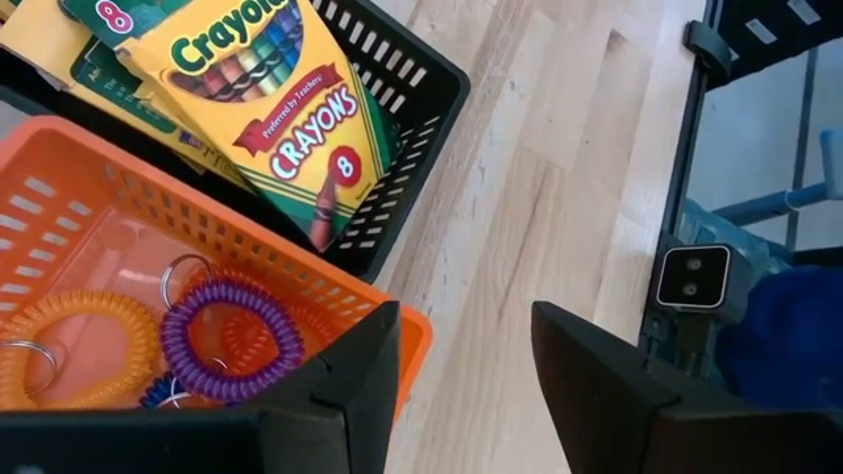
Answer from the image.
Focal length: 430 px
gripper-frame offset to the orange tray located at column 120, row 212 in mm? Roughly is fine. Spell it out.
Answer: Left by one hundred forty millimetres; up by five millimetres; forward by seventy-seven millimetres.
gripper-frame offset to the adjoining black tray located at column 410, row 98 in mm? Roughly is fine. Spell it out.
Answer: Left by eighteen millimetres; up by fifty millimetres; forward by one hundred twenty-nine millimetres.
